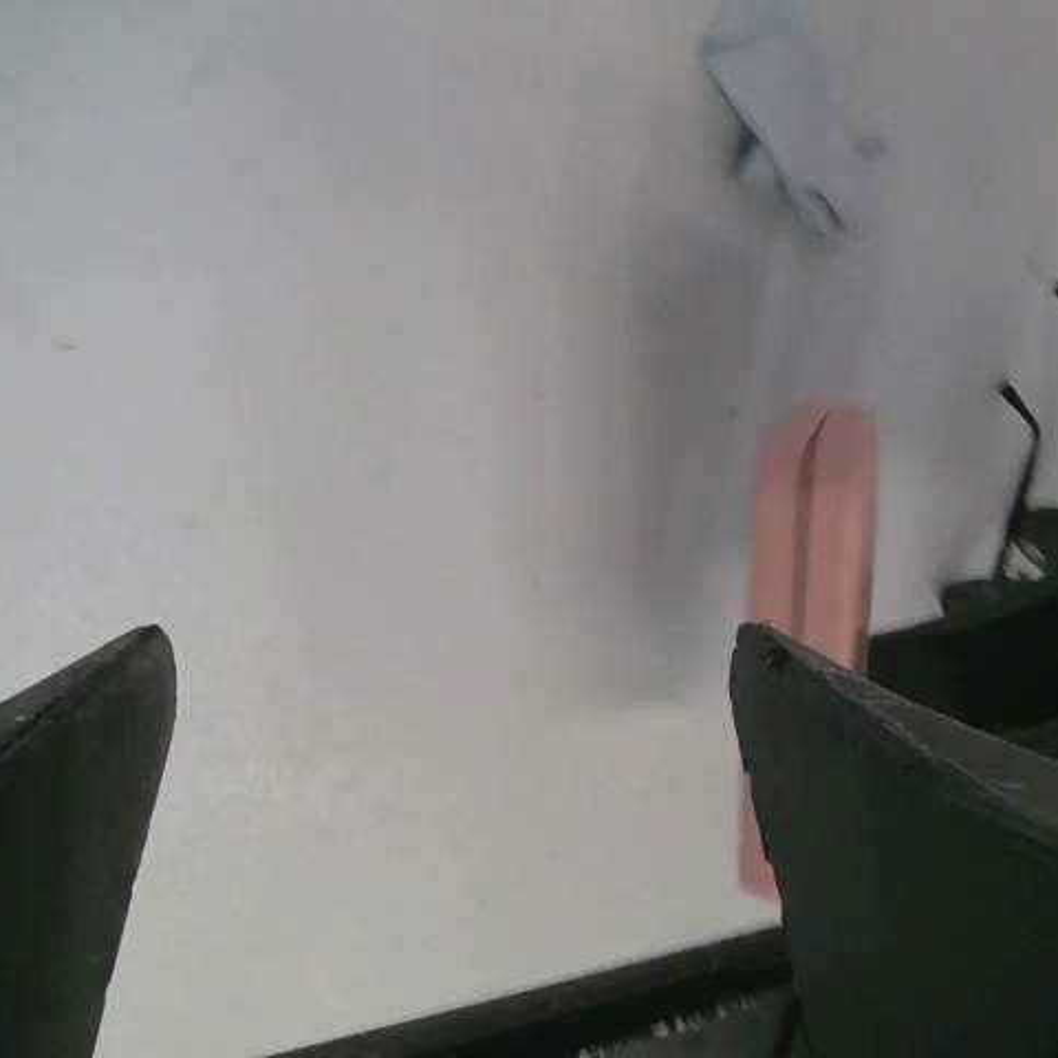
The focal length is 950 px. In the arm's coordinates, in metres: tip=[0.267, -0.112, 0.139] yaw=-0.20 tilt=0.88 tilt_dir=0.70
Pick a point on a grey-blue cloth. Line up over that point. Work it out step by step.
Grey-blue cloth: pixel (763, 60)
Where the gripper would land: (159, 509)
Gap right in the picture ≈ 0.228 m
Gap up in the picture ≈ 0.138 m
Picture right, in the arm's axes = (cos(yaw), sin(yaw)) = (cos(-0.20), sin(-0.20)) = (0.980, -0.199)
Picture up, in the arm's axes = (-sin(yaw), cos(yaw)) = (0.199, 0.980)
Move = gap right × picture right + gap up × picture up = 0.228 × (0.980, -0.199) + 0.138 × (0.199, 0.980) = (0.251, 0.090) m
New position = tip + move = (0.267, -0.112) + (0.251, 0.090) = (0.518, -0.022) m
Length of the move = √(0.251² + 0.090²) = 0.267 m
Lined up before moving (within 0.02 m)? 0.267 ≥ 0.02, so no
